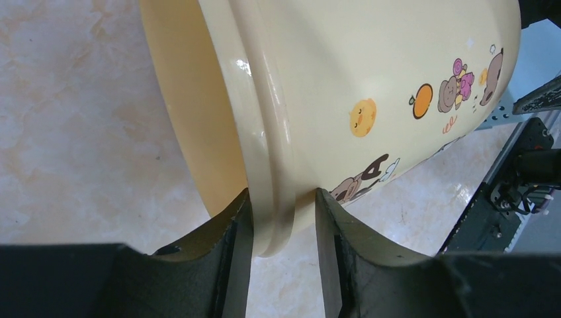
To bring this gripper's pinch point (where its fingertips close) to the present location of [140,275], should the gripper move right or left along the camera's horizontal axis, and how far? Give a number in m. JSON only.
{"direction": "left", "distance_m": 0.020}

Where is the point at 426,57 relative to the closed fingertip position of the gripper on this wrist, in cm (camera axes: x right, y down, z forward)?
(7.5, -7.3, 0.1)

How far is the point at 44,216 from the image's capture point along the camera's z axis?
0.890ft

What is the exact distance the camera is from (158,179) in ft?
1.009

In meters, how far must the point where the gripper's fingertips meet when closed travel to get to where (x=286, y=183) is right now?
0.036

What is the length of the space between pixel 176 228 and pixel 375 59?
272 mm

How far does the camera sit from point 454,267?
0.033 metres

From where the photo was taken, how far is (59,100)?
27.6 centimetres

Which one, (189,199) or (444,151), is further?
(444,151)

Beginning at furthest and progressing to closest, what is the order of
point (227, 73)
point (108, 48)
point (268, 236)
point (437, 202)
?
point (437, 202), point (108, 48), point (268, 236), point (227, 73)

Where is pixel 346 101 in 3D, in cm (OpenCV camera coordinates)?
(2.7, -2.5, 12.7)

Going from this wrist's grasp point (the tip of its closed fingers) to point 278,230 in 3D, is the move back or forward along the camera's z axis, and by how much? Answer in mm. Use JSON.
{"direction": "back", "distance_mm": 19}

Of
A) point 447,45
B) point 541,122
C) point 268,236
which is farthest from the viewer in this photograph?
point 541,122

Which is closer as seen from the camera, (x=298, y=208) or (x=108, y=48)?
(x=298, y=208)

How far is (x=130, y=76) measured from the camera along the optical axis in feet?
0.979

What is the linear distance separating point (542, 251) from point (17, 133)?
32.04 inches

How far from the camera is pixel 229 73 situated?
9.6 cm

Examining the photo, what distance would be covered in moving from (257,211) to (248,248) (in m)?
0.015

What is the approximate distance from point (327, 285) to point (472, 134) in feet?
1.602

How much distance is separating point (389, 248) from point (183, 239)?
58mm

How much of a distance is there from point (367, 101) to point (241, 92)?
0.064 metres

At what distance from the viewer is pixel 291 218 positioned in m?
0.129

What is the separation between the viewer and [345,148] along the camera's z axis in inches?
5.38

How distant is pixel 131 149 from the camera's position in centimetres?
29.8

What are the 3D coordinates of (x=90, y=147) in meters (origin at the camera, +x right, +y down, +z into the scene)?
(-0.196, -0.012, 0.285)

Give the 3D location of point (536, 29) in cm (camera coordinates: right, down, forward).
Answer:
(36.0, -18.6, 40.6)

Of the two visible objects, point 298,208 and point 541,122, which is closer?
point 298,208
